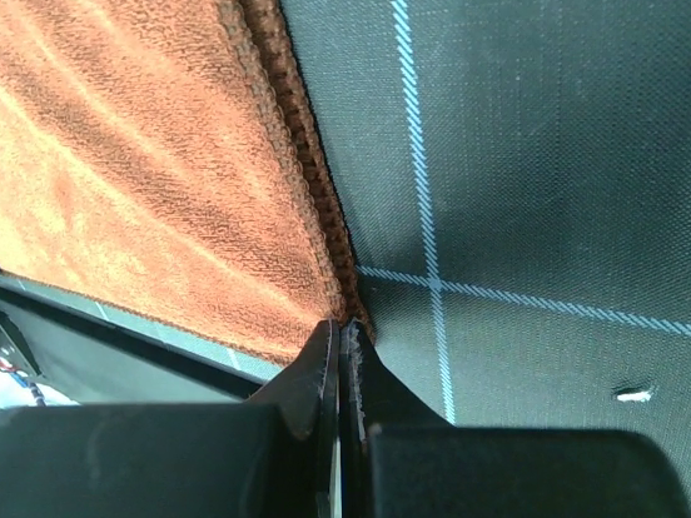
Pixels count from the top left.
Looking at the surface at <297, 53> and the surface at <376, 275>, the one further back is the surface at <376, 275>.
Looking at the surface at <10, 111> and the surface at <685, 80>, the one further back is the surface at <10, 111>.
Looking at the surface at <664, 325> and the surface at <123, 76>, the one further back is the surface at <123, 76>.
